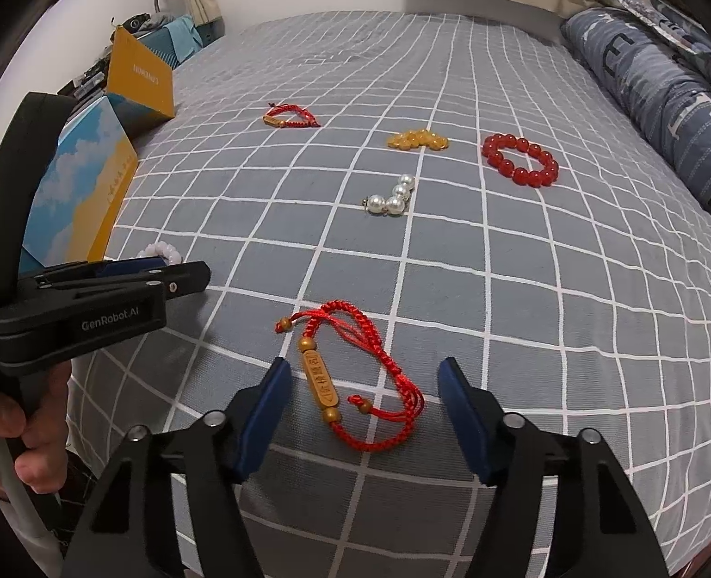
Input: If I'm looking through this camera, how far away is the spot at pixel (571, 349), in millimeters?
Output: I'd estimate 121 millimeters.
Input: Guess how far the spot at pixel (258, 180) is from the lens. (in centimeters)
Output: Estimated at 20.5 centimeters.
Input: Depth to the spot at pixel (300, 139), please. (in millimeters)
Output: The camera is 235 millimeters from the spot at pixel (300, 139).
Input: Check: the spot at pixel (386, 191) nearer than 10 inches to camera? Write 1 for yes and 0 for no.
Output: 1
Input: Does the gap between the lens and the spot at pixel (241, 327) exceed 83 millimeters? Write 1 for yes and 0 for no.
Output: 1
